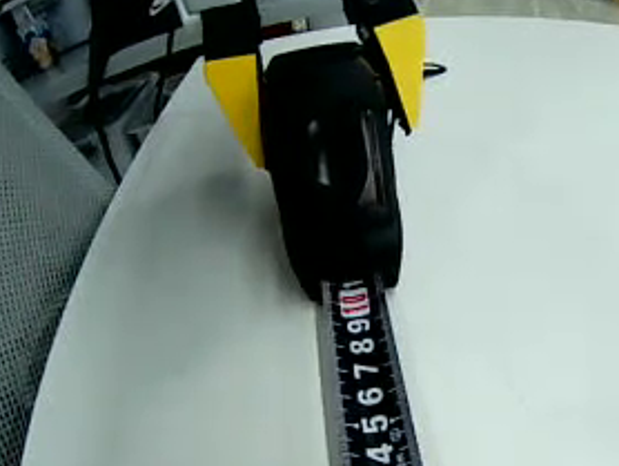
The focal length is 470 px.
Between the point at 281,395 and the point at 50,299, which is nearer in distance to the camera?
the point at 281,395

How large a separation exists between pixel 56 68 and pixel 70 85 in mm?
184

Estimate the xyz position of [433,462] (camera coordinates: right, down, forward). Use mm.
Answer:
(37, 70, 129)

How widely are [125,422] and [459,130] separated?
0.244 meters

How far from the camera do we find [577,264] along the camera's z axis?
7.12 inches

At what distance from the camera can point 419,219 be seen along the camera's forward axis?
22.0 cm

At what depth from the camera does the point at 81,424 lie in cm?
16.6

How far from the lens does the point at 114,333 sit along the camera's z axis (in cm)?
20.2

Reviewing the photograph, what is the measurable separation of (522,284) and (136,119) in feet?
4.415

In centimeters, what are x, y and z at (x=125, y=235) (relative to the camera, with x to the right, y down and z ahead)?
(-10.7, -0.3, 26.1)

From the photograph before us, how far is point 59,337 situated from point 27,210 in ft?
0.266

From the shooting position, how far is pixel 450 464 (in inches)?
5.00

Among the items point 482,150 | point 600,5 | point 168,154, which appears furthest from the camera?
point 600,5

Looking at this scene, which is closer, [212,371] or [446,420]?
[446,420]

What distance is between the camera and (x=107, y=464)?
0.150 m

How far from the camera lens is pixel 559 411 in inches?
5.18

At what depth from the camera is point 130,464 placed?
5.84 inches

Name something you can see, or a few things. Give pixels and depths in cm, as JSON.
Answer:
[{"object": "case", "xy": [328, 181], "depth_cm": 16.5}]
